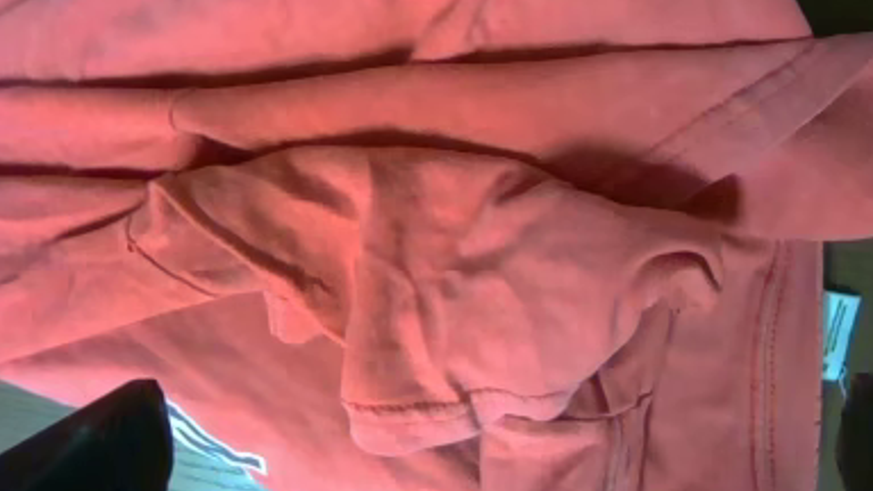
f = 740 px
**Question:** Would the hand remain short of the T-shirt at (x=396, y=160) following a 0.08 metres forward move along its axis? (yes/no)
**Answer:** yes

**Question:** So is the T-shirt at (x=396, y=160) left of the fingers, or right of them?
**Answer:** left

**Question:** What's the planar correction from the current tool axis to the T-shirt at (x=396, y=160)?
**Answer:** 0.032 metres to the left / 0.022 metres down

